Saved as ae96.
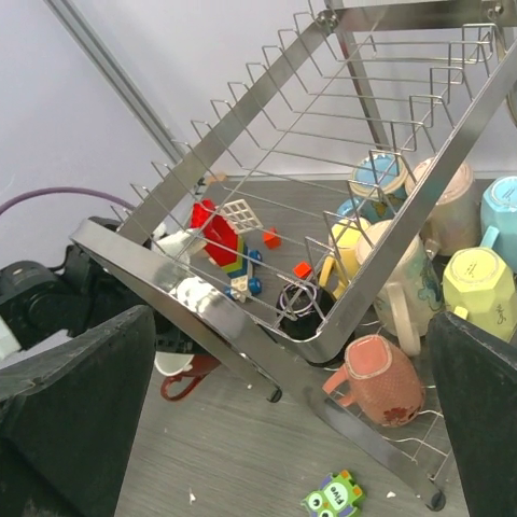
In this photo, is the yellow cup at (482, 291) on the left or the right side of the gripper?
right
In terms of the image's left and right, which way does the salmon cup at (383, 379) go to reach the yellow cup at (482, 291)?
right
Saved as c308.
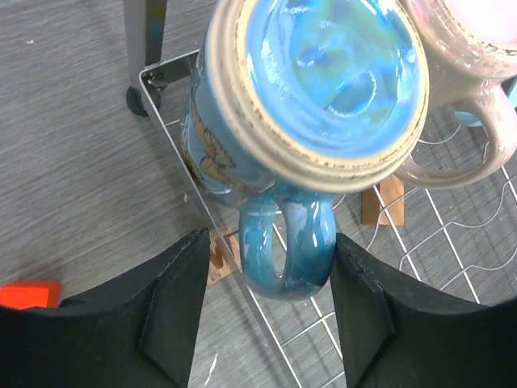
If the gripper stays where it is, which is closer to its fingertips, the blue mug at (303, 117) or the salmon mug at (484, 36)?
the blue mug
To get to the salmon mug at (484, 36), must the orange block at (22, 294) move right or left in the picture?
right
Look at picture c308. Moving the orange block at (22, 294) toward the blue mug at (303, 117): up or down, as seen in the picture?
up
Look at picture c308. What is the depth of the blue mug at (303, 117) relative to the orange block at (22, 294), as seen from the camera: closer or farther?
closer
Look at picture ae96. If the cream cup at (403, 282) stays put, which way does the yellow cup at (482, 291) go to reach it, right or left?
left
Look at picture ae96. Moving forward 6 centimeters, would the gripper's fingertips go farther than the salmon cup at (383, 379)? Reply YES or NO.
NO
